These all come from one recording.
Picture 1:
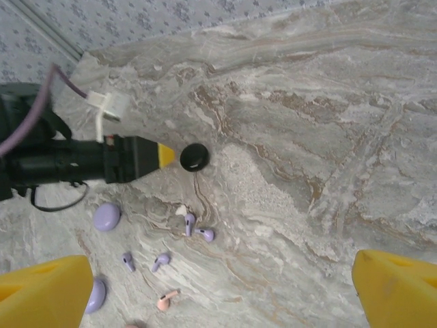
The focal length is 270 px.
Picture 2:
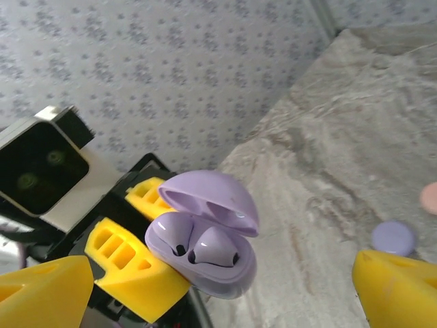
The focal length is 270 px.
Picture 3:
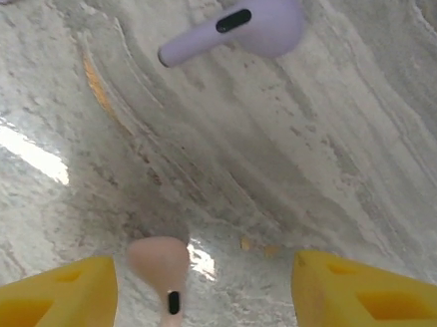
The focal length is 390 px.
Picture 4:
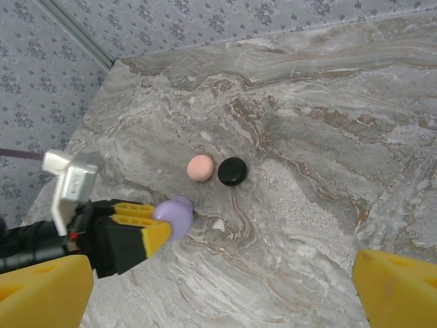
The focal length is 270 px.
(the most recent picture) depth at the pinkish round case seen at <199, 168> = 45.6 cm
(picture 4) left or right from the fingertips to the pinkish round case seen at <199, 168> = left
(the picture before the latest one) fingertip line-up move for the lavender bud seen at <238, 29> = right by 0.7 cm; up by 5.5 cm
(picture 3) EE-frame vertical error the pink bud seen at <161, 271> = down by 0.8 cm
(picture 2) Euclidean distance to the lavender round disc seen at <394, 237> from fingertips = 33.8 cm
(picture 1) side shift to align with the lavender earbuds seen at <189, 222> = left by 4.3 cm
